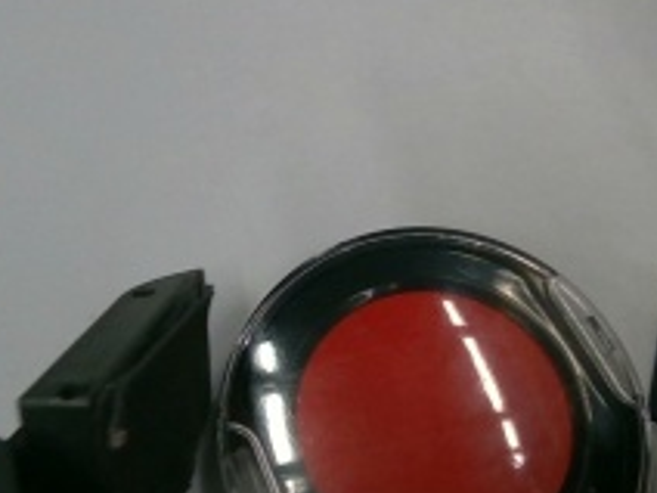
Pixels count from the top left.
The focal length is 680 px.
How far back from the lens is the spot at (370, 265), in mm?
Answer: 108
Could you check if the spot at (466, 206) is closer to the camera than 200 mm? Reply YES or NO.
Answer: YES
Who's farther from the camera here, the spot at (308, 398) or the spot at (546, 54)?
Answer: spot at (546, 54)
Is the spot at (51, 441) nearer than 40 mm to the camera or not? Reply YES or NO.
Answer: NO
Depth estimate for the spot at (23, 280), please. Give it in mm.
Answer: 116
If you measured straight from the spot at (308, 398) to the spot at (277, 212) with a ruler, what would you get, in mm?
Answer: 38
